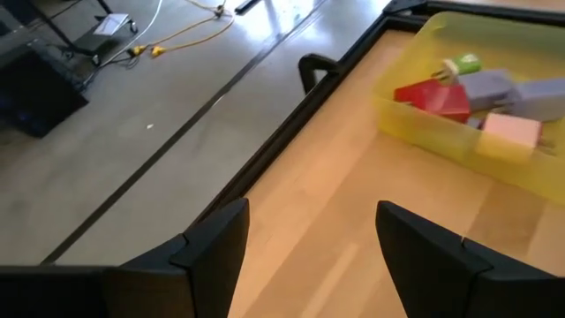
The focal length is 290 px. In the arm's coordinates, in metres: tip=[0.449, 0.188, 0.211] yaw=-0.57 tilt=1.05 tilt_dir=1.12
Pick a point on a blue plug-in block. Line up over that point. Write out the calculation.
Blue plug-in block: at (538, 95)
Going straight down, the gripper lands: below the image
Error right in the image ~ 0.242 m
Error up in the image ~ 0.198 m
Image right, in the arm's axes = (cos(yaw), sin(yaw)) = (cos(-0.57), sin(-0.57)) = (0.842, -0.540)
Image up, in the arm's axes = (-sin(yaw), cos(yaw)) = (0.540, 0.842)
Move = error right * image right + error up * image up = 0.242 * (0.842, -0.540) + 0.198 * (0.540, 0.842) = (0.311, 0.036) m
Goal = tip + move = (0.449, 0.188) + (0.311, 0.036) = (0.760, 0.224) m
Length of the move = sqrt(0.311**2 + 0.036**2) = 0.313 m
Lined up before moving (within 0.02 m)? 0.313 >= 0.02, so no
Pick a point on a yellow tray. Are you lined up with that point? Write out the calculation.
Yellow tray: at (516, 47)
Going straight down, the gripper lands: below the image
Error right in the image ~ 0.271 m
Error up in the image ~ 0.302 m
Image right, in the arm's axes = (cos(yaw), sin(yaw)) = (cos(-0.57), sin(-0.57)) = (0.842, -0.540)
Image up, in the arm's axes = (-sin(yaw), cos(yaw)) = (0.540, 0.842)
Move = error right * image right + error up * image up = 0.271 * (0.842, -0.540) + 0.302 * (0.540, 0.842) = (0.391, 0.108) m
Goal = tip + move = (0.449, 0.188) + (0.391, 0.108) = (0.840, 0.296) m
Length of the move = sqrt(0.391**2 + 0.108**2) = 0.406 m
Lined up (within 0.02 m)? 0.406 >= 0.02, so no
